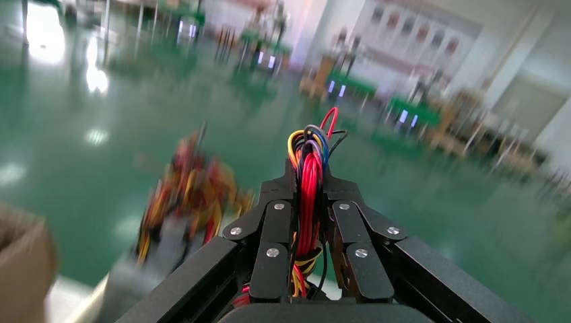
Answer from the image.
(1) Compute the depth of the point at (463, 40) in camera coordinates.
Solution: Roughly 4.65 m.
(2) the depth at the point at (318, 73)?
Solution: Roughly 5.28 m.
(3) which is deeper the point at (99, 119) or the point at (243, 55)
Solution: The point at (243, 55).
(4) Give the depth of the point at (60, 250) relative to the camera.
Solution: Roughly 1.31 m.
